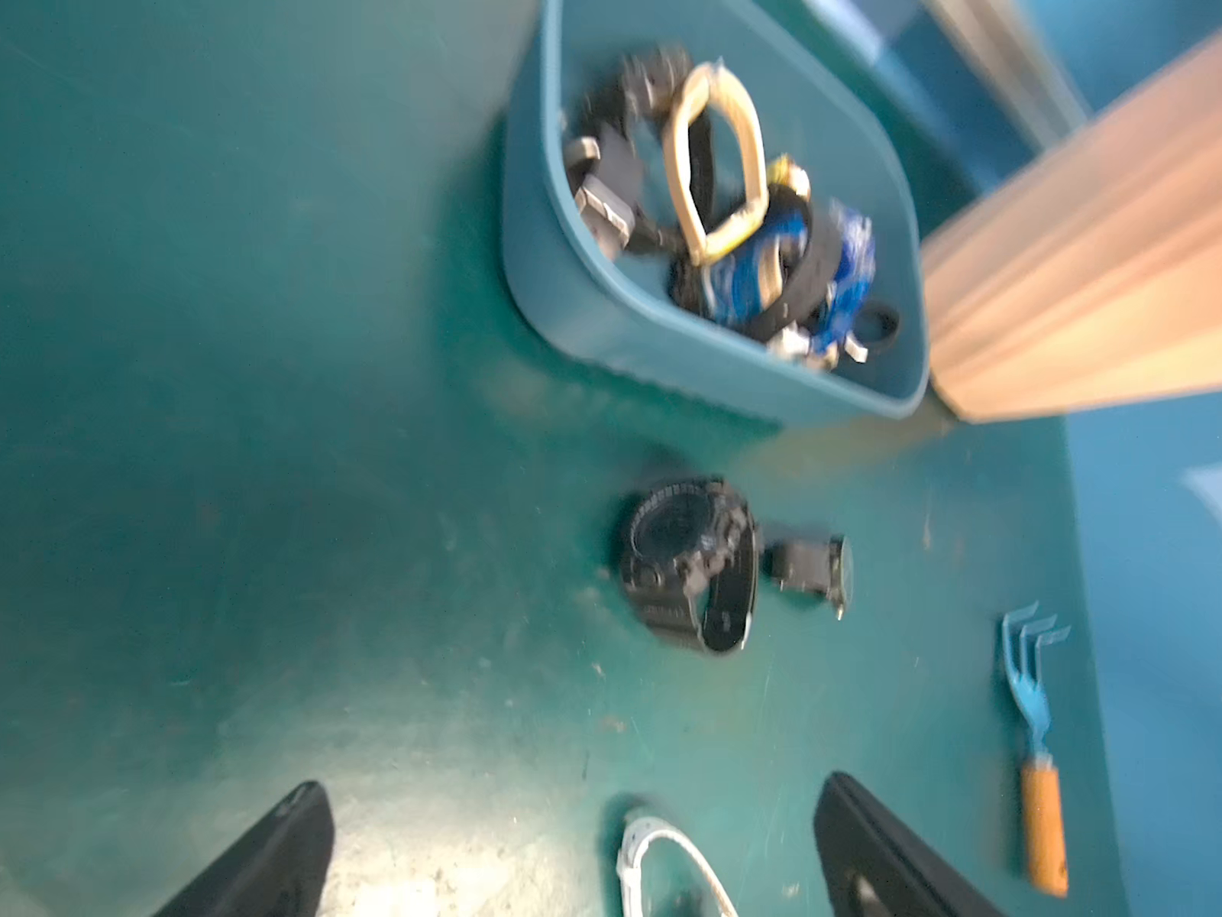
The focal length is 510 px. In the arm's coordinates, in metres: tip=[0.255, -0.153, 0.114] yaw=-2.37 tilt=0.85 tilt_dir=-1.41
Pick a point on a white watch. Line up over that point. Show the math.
White watch: pixel (632, 873)
Spot straight below the gripper: (416, 685)
Gap right in the picture ≈ 0.087 m
Gap up in the picture ≈ -0.073 m
Picture right, in the arm's axes = (cos(yaw), sin(yaw)) = (cos(-2.37), sin(-2.37)) = (-0.717, -0.697)
Picture up, in the arm's axes = (-sin(yaw), cos(yaw)) = (0.697, -0.717)
Move = gap right × picture right + gap up × picture up = 0.087 × (-0.717, -0.697) + (-0.073) × (0.697, -0.717) = (-0.113, -0.008) m
Target = tip + move = (0.255, -0.153) + (-0.113, -0.008) = (0.142, -0.161) m
Length of the move = √((-0.113)² + (-0.008)²) = 0.113 m
Lined up before the move (within 0.02 m)? 0.113 ≥ 0.02, so no
